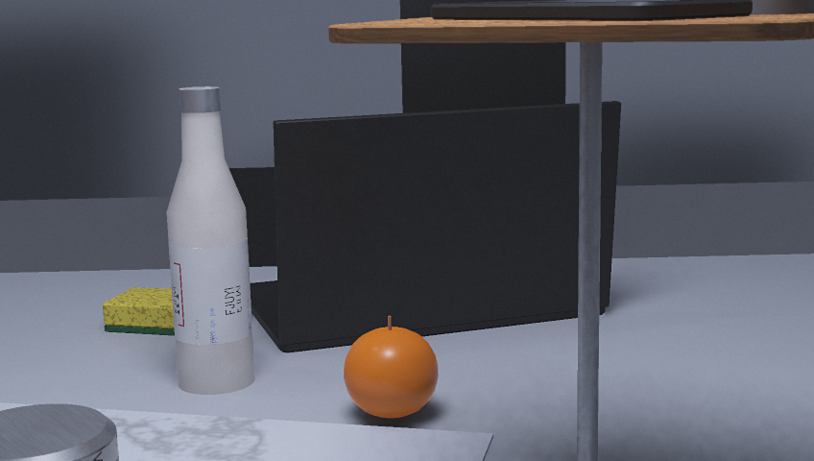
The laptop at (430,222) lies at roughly 38.7 inches from the camera.
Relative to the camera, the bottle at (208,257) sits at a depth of 33.7 inches.
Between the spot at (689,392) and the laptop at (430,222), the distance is 10.3 inches.
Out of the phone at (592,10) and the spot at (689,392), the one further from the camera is the spot at (689,392).
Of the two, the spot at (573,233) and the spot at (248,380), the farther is the spot at (573,233).
